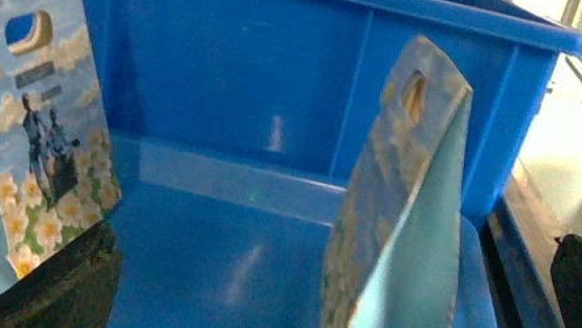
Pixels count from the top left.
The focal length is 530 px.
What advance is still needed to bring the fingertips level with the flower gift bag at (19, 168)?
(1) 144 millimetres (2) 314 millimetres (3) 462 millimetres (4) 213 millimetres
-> 1
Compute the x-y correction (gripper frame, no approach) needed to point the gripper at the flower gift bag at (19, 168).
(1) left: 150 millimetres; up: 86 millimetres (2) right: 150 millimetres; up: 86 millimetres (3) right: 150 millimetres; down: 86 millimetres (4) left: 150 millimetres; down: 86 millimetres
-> 4
